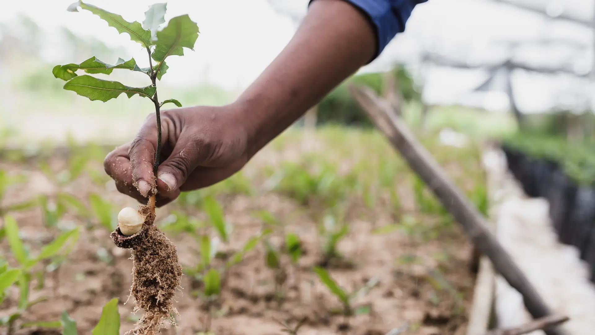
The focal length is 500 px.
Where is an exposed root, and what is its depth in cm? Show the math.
Pixel: (152, 273)
Edge pixels: (148, 199), (158, 332)
Apparent size = √((158 - 148)² + (332 - 199)²) = 133 px
Real size ≈ 11.0 cm
Distance from the camera = focal length × real size / apparent size = 500 × 11.0 / 133 = 41.4 cm
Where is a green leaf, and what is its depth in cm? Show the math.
Pixel: (104, 88)
Edge pixels: (64, 84), (153, 93)
Apparent size = √((153 - 64)² + (93 - 84)²) = 89 px
Real size ≈ 6.8 cm
Distance from the camera = focal length × real size / apparent size = 500 × 6.8 / 89 = 38.2 cm
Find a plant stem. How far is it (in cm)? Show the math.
Pixel: (159, 127)
Edge pixels: (147, 46), (154, 210)
Apparent size = √((154 - 147)² + (210 - 46)²) = 164 px
Real size ≈ 12.8 cm
Distance from the camera = focal length × real size / apparent size = 500 × 12.8 / 164 = 39.0 cm
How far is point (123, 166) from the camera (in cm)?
43.5
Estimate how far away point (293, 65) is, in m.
0.523
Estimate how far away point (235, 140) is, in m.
0.486
